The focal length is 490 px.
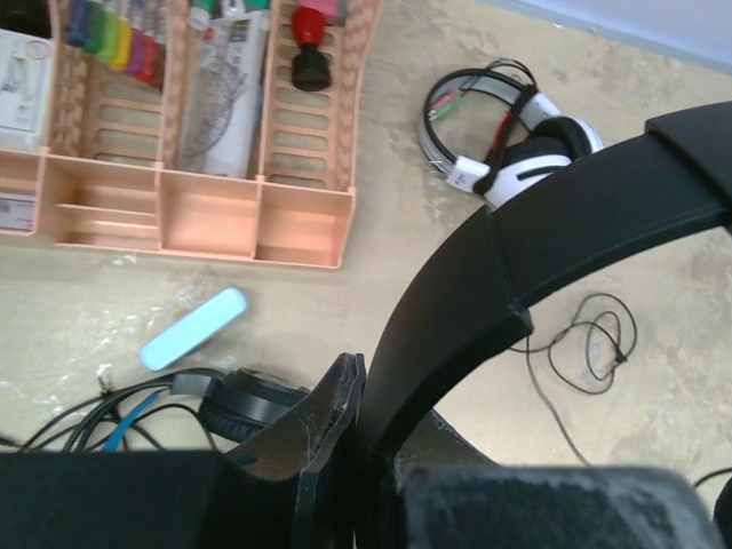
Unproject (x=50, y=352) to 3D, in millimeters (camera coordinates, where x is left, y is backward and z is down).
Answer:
(282, -457, 70)

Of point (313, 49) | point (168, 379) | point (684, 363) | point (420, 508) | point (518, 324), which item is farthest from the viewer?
point (684, 363)

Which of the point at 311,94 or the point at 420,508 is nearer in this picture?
the point at 420,508

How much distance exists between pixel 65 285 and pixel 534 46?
1.952 ft

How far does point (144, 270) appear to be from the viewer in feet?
1.58

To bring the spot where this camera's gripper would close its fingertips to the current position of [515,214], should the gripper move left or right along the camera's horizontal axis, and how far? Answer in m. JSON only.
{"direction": "right", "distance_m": 0.019}

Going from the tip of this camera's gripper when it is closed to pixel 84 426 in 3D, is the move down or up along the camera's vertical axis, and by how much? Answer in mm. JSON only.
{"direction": "down", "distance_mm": 106}

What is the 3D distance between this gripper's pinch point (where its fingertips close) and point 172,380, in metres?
0.34

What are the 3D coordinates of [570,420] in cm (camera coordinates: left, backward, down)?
(-25.0, -58.1, 17.8)

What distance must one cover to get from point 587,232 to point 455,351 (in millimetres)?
23

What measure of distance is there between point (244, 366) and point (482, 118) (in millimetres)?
393

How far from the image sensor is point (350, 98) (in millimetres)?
477

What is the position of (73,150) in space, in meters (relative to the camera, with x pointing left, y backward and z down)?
(0.257, -0.450, -0.110)

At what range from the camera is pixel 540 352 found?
579 millimetres

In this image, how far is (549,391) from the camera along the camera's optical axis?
1.895ft

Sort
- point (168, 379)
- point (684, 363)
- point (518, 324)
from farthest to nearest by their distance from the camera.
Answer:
point (684, 363) → point (168, 379) → point (518, 324)

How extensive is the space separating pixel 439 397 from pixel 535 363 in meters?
0.55

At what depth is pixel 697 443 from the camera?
627 mm

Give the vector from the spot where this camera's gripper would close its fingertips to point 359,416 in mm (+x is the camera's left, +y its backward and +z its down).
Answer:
(4, 58, 0)

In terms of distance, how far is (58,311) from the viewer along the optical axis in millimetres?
461

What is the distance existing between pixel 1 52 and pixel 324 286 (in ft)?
1.11

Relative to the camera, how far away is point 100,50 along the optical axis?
42.3 cm

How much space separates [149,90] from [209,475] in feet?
1.76

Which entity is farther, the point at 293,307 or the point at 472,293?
the point at 293,307

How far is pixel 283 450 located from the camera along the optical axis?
0.246 feet

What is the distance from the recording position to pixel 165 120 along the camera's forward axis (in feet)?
1.37

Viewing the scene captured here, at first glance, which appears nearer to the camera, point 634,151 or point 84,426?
point 634,151
